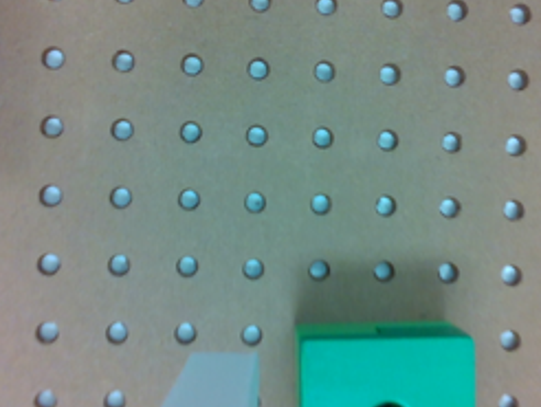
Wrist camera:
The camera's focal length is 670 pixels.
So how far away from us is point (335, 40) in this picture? approx. 26.0 cm
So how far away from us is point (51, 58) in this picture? approx. 25.6 cm
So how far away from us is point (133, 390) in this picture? approx. 25.8 cm
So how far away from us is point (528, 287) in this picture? approx. 26.5 cm
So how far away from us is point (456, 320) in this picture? approx. 26.4 cm
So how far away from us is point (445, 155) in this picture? approx. 26.2 cm
